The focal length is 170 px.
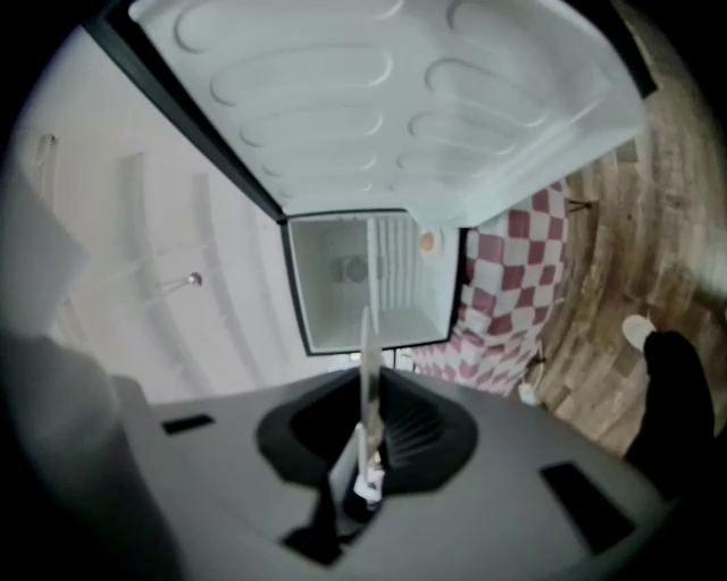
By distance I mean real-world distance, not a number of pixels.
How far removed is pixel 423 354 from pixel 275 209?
33.08 inches

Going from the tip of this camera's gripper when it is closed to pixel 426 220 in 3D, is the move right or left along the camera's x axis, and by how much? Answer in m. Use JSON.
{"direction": "right", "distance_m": 0.116}

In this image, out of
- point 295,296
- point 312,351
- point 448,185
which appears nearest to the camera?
point 448,185

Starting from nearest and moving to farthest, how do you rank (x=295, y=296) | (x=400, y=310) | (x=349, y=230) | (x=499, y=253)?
(x=499, y=253), (x=295, y=296), (x=349, y=230), (x=400, y=310)

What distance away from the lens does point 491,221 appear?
1.062ft

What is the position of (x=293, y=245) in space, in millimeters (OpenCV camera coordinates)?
(-170, -97, 374)

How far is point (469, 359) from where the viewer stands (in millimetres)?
438

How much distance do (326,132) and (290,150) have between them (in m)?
0.050

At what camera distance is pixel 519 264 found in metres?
0.328

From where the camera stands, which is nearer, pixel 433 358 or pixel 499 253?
pixel 499 253

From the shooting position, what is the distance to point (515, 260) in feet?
1.055

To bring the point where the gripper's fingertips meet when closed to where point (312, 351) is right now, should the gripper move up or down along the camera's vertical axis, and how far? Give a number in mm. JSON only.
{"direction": "down", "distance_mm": 135}

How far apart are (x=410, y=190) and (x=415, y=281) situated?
429 mm

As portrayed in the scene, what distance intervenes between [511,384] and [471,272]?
60.5 centimetres

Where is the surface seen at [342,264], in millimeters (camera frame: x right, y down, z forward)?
(-87, -80, 604)

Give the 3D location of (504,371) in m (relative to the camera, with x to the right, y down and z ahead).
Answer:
(0.510, 0.313, 0.493)

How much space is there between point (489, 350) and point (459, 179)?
1.466 ft

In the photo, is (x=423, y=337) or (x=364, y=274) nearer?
(x=423, y=337)

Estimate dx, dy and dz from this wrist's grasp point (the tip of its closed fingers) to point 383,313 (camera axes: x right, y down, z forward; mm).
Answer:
(71, 49, 541)

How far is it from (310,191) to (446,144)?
0.207 m

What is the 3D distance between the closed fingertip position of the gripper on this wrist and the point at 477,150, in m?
0.274

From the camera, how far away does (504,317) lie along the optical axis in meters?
0.378

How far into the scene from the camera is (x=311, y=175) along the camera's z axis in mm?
210

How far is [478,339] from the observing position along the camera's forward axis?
0.404 m

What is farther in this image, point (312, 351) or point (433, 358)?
point (433, 358)

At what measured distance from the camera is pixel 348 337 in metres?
0.520

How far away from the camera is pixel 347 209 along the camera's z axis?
29.6 centimetres
